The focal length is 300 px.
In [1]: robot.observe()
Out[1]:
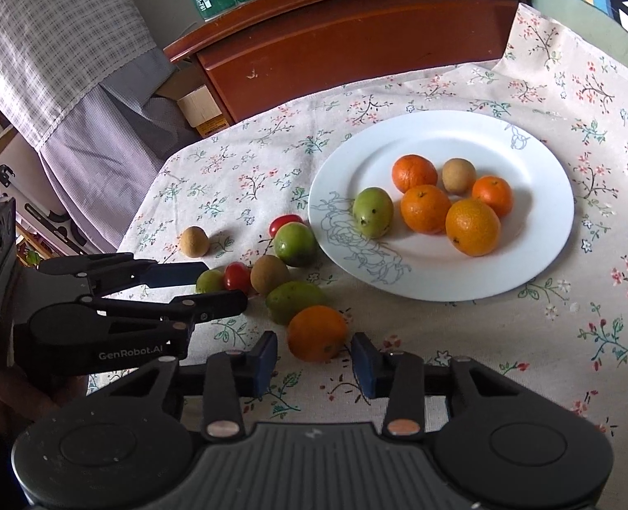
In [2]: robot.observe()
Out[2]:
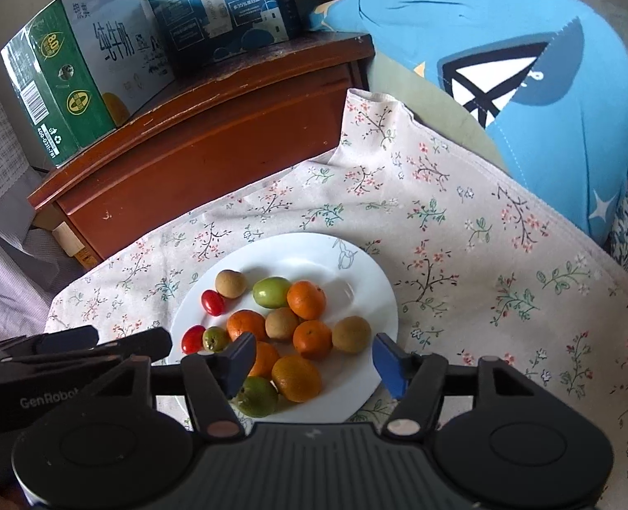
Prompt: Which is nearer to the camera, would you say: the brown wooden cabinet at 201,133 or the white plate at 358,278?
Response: The white plate, by the look of it.

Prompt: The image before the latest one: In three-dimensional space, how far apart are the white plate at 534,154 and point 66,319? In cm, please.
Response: About 33.7 cm.

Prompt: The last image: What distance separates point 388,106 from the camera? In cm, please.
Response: Close to 31.1 cm.

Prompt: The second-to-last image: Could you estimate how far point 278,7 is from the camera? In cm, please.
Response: Somewhere near 27.0 cm.

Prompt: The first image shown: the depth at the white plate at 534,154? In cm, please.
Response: Depth: 19.2 cm.

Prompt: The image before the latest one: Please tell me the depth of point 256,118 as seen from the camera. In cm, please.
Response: Estimated at 40.8 cm.

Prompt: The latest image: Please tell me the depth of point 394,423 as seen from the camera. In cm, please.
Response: Point 394,423 sits about 5.8 cm away.

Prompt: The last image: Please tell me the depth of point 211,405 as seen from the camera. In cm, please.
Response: I'd estimate 6.3 cm.

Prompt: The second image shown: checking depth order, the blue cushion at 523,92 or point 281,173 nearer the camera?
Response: Going with the blue cushion at 523,92.

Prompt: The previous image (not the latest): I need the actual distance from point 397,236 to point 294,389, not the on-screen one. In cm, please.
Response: I get 11.9 cm.

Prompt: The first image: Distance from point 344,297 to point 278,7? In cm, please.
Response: They're about 33.1 cm apart.

